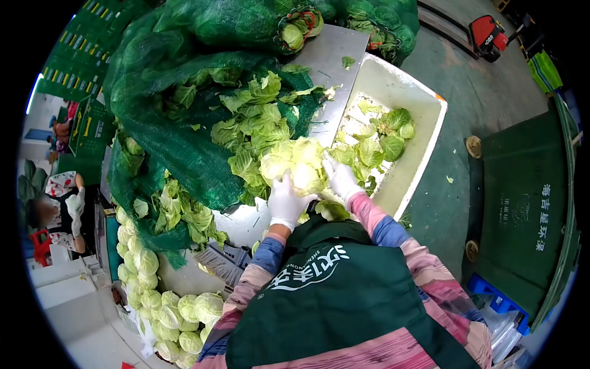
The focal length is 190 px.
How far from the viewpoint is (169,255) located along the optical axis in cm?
65.1

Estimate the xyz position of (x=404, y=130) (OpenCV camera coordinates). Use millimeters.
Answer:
(536, -304, 862)

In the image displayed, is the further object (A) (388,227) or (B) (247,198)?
(B) (247,198)

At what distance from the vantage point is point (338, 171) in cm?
46.6

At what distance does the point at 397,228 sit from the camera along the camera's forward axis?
0.349 m

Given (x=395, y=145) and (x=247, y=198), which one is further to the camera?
(x=395, y=145)

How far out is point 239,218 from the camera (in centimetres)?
60.2

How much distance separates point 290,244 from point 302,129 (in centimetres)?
33.2

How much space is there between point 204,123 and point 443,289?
0.806m

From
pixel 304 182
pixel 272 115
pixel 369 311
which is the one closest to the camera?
pixel 369 311

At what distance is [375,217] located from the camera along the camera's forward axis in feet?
1.250

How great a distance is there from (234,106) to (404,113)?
2.788ft

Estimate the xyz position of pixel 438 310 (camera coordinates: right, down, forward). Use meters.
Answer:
(0.167, 0.151, 0.149)

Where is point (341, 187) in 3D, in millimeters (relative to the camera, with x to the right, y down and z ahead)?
(93, -1, 449)

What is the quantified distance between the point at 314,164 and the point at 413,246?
329 mm

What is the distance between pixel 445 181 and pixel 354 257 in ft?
4.751

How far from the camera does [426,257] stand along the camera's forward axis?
28.0 centimetres

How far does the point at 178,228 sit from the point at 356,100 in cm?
107.4

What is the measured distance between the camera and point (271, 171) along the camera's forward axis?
0.542 meters

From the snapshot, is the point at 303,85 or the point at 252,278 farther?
the point at 303,85

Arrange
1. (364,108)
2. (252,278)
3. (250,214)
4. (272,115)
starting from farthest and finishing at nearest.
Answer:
(364,108) > (250,214) > (272,115) > (252,278)

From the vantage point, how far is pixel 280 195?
44.3 cm

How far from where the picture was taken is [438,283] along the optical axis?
0.208m
